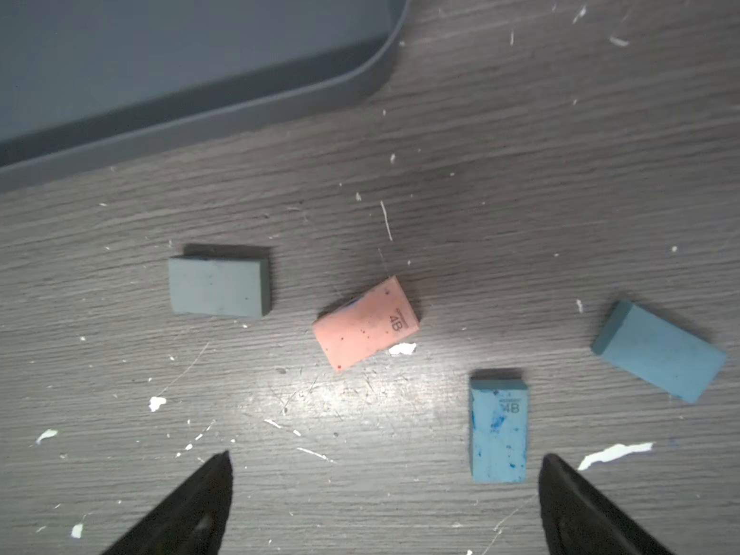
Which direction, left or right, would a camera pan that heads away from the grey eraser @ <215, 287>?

right

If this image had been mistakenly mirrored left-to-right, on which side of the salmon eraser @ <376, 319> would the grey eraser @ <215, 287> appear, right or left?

right

